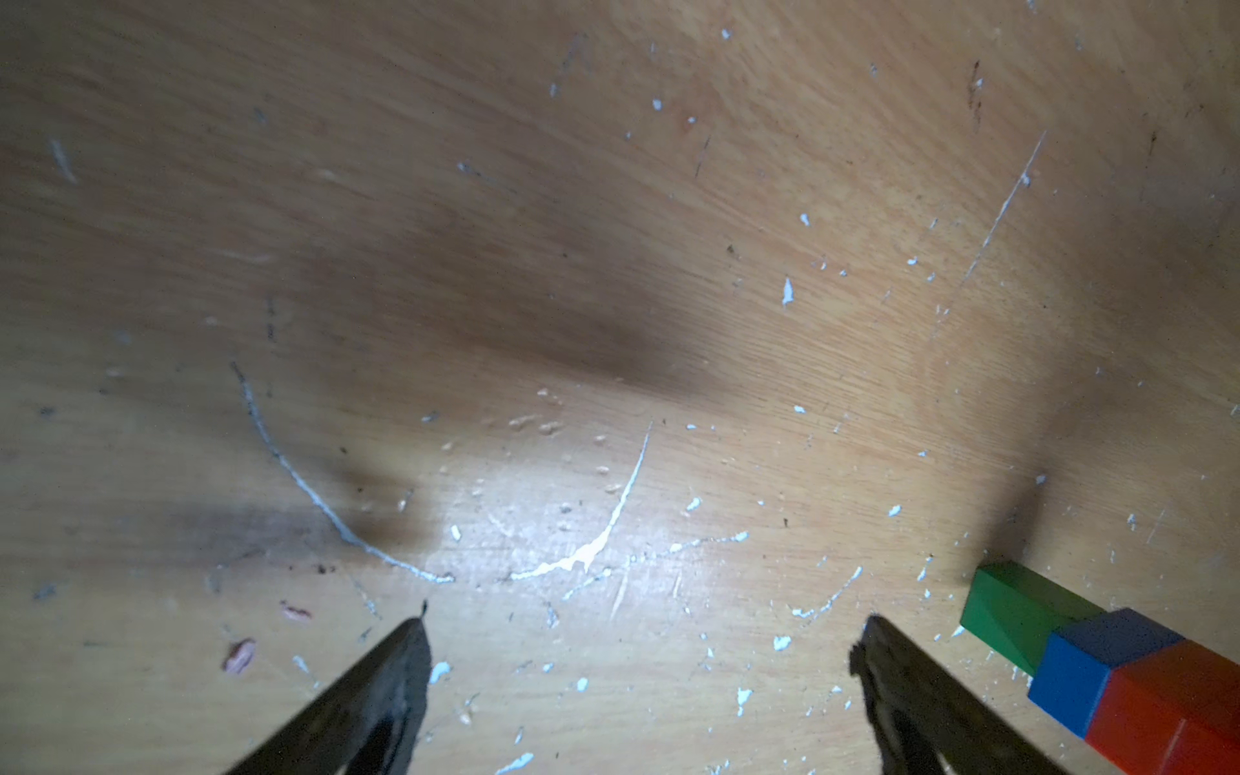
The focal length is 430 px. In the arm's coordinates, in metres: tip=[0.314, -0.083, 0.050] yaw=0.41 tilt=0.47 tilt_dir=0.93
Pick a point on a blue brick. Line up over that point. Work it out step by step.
Blue brick: at (1091, 647)
Where the gripper would land: (578, 535)
Error right in the image ≈ 0.191 m
Error up in the image ≈ -0.061 m
Image right, in the arm's axes = (cos(yaw), sin(yaw)) = (cos(0.41), sin(0.41)) = (0.917, 0.399)
Image up, in the arm's axes = (-sin(yaw), cos(yaw)) = (-0.399, 0.917)
Move = error right · image right + error up · image up = 0.191 · (0.917, 0.399) + (-0.061) · (-0.399, 0.917) = (0.199, 0.020) m
New position = tip + move = (0.314, -0.083) + (0.199, 0.020) = (0.513, -0.063) m
Length of the move = √(0.199² + 0.020²) = 0.200 m
Lined up already (within 0.02 m)? 0.200 ≥ 0.02, so no
